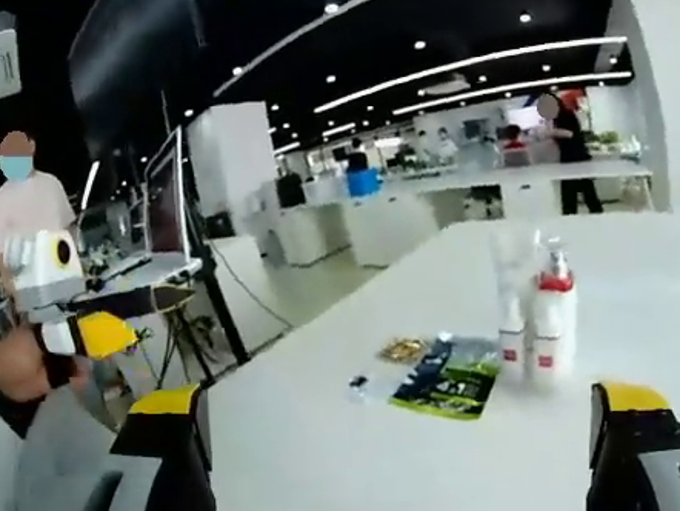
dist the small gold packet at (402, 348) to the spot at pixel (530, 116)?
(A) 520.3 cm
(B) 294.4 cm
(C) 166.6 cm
A
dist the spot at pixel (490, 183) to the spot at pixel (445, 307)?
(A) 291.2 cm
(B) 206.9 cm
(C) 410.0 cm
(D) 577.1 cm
B
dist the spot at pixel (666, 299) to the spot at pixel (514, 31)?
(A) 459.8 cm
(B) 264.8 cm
A
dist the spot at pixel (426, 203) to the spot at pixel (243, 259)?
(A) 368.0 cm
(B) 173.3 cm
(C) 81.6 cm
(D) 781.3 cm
B
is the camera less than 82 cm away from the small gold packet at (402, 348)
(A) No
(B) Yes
B
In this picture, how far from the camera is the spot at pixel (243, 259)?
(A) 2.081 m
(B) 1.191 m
A
